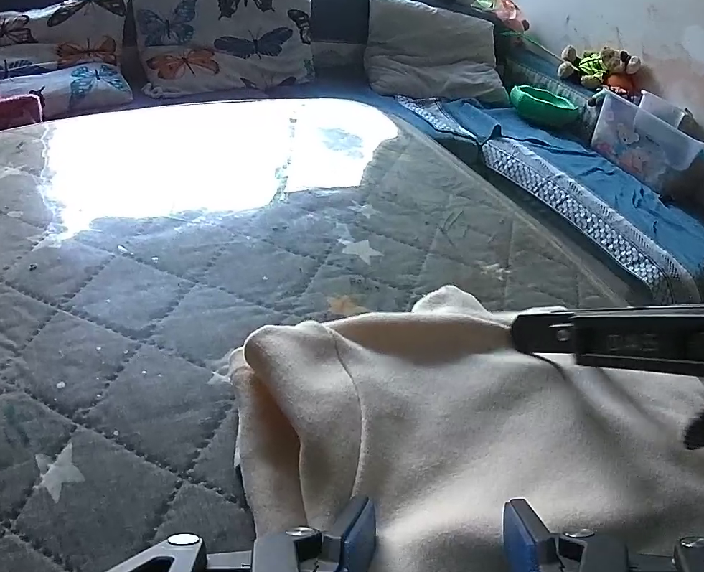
quick q: pixel column 181, row 435 under 0.3 metres from the cam? Reply YES or NO.
Answer: YES
depth from camera for pixel column 562, row 552
[m]
Answer: Maybe 0.095 metres.
Report the point-to-point distance between pixel column 375, row 1 and pixel column 693, row 89. [m]
Answer: Looks like 1.245 metres.
distance from camera to pixel column 74, row 271? [m]
Answer: Looks like 0.258 metres.
Depth of pixel column 77, row 303 from the viewer? [m]
Answer: I'd say 0.239 metres.
How far is pixel column 693, row 89 from where the picture was taken? [m]
Answer: About 1.635 metres from the camera.
